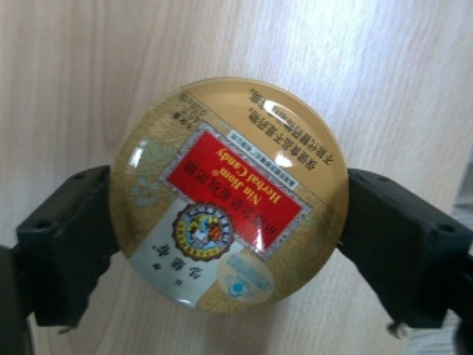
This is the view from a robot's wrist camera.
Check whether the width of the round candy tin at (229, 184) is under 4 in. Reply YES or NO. YES
